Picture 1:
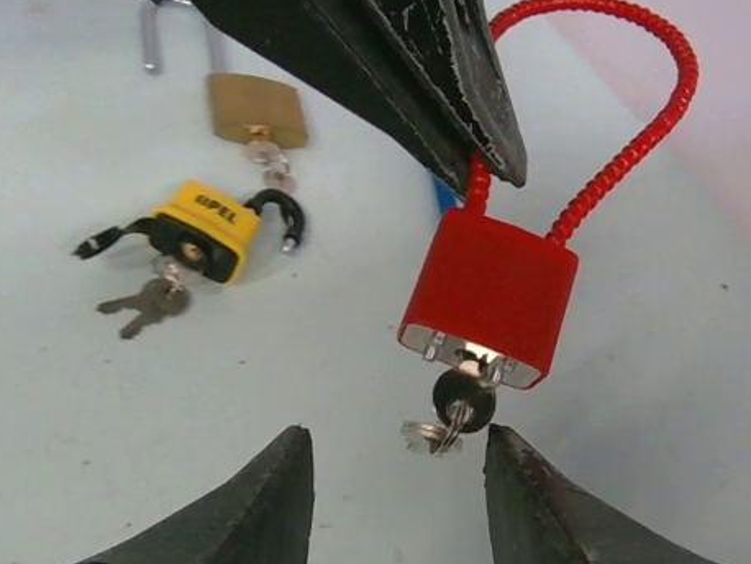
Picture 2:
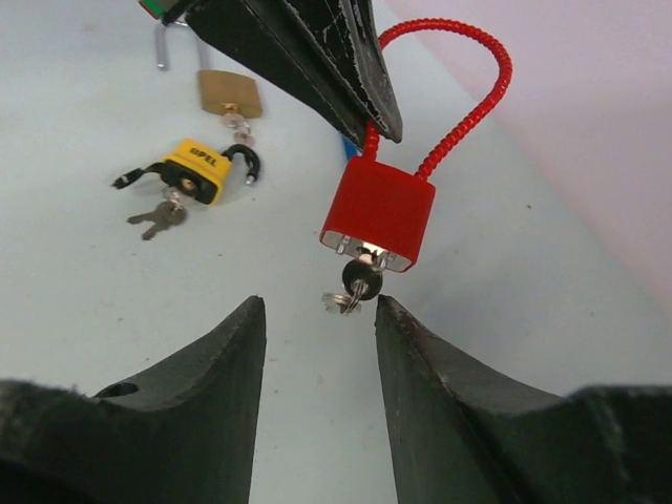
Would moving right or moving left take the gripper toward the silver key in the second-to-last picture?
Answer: left
